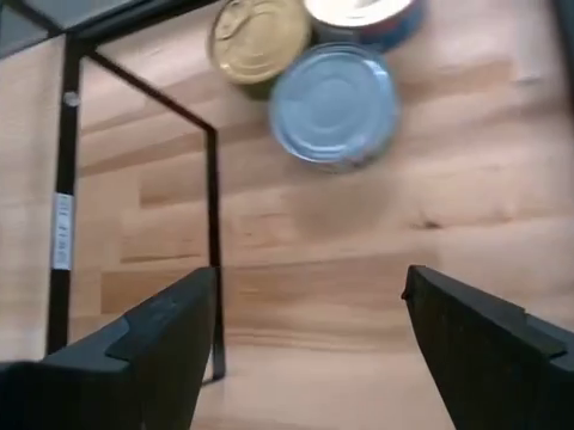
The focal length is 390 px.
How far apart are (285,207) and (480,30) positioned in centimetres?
18.2

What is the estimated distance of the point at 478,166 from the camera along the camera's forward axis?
252 millimetres

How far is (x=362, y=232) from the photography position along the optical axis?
0.894 ft

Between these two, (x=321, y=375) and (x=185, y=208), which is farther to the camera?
(x=185, y=208)

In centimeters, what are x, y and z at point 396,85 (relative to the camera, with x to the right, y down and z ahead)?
(7.8, -9.3, 28.0)

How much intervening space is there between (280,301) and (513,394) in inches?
8.98

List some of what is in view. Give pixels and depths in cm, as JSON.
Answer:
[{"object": "gold tin", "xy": [258, 38], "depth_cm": 29.1}, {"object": "pale-blue tin", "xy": [333, 103], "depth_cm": 25.5}]

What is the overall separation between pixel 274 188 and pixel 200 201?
0.222ft

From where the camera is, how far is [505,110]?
25.1 cm

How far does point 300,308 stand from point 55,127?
0.190 meters

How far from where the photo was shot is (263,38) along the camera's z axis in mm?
290

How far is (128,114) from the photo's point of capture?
0.371 meters

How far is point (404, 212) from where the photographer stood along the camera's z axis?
26.5 centimetres

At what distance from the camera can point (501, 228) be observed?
24.2cm

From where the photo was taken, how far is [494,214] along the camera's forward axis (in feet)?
0.803

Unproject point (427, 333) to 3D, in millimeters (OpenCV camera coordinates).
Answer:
(34, 29, 94)

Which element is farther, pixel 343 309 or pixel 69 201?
pixel 343 309

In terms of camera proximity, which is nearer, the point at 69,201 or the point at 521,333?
the point at 521,333
